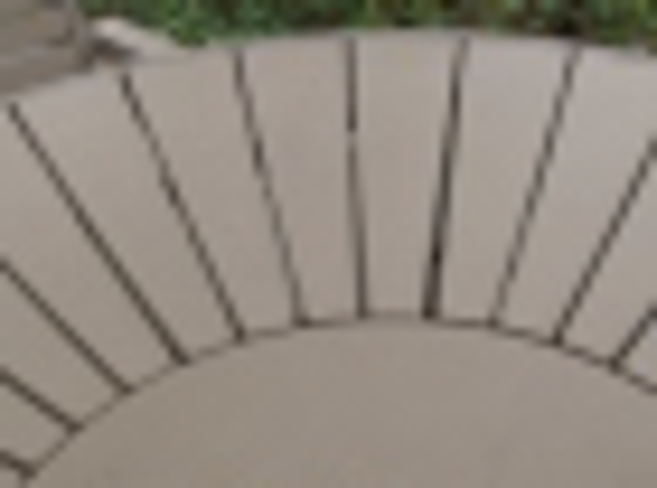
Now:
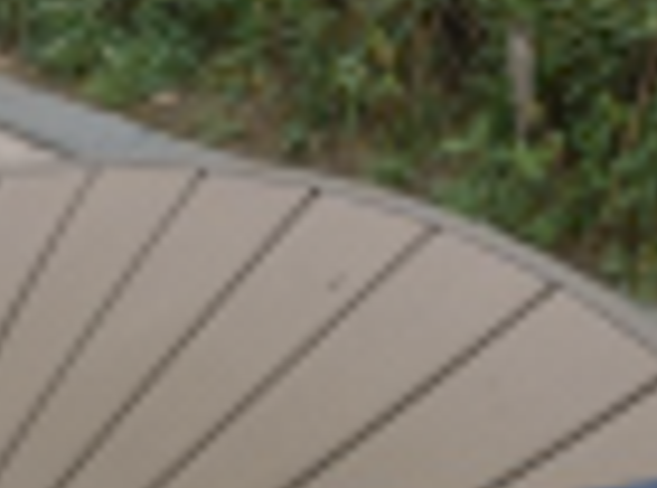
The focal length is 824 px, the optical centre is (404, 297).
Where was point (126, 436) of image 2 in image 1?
[638, 223]
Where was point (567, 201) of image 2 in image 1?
out of view
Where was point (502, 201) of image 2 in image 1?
hidden
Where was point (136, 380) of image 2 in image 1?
[619, 185]
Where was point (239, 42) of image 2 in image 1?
hidden
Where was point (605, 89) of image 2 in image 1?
out of view
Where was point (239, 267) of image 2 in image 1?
out of view
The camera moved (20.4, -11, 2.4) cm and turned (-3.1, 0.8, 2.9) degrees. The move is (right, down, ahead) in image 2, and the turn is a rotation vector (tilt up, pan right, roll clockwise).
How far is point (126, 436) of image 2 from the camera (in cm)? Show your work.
Same point in image 1: (638, 223)
Lens distortion: too large to triangulate
Depth ≈ 31.5 cm
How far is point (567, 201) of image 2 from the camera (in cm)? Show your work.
Same point in image 1: out of view, so can't triangulate
Depth ≈ 148.6 cm
